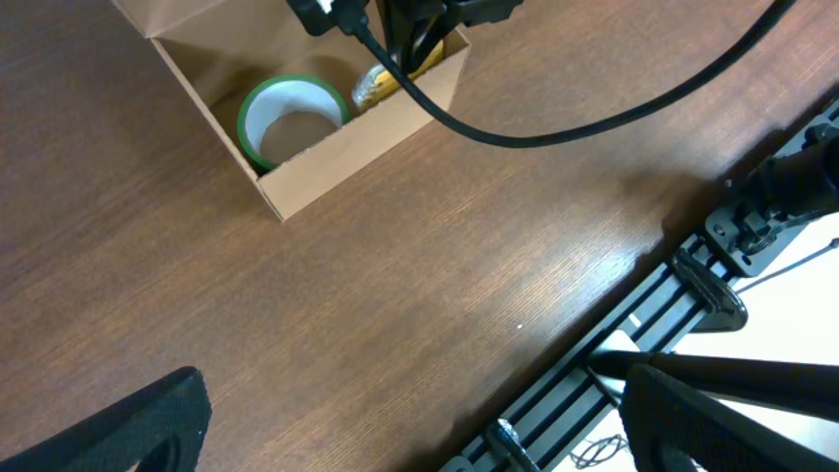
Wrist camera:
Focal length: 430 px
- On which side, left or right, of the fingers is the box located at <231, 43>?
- left
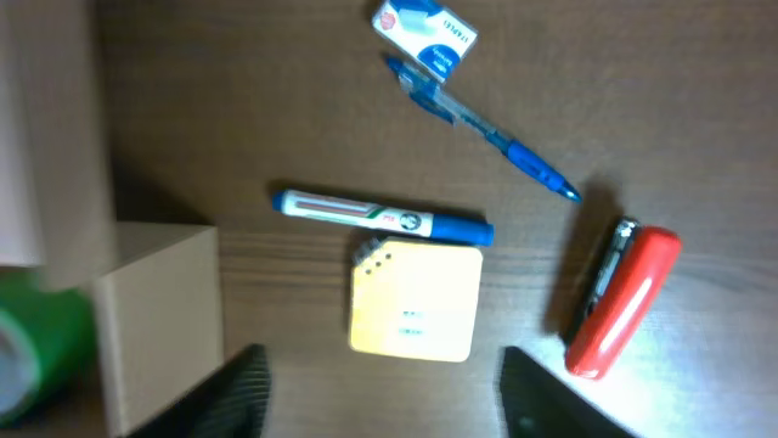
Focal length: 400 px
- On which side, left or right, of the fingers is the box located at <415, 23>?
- right
